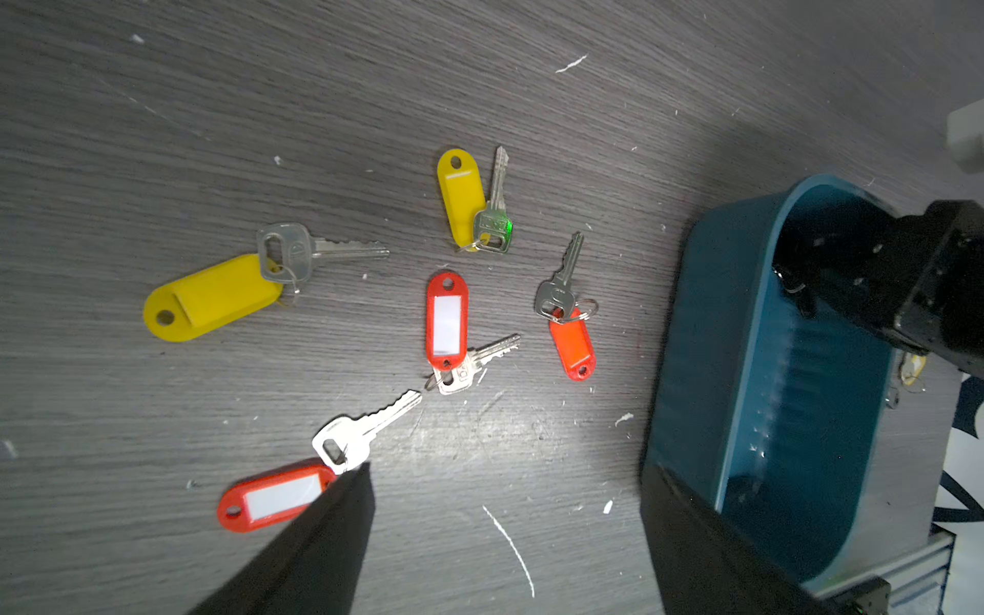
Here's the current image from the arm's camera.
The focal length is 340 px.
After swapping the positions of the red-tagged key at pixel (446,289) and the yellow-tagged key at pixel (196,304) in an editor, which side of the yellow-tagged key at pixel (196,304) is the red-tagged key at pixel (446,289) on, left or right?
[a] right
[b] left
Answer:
b
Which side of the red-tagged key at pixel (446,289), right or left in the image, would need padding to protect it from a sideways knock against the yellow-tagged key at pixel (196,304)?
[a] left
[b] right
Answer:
a
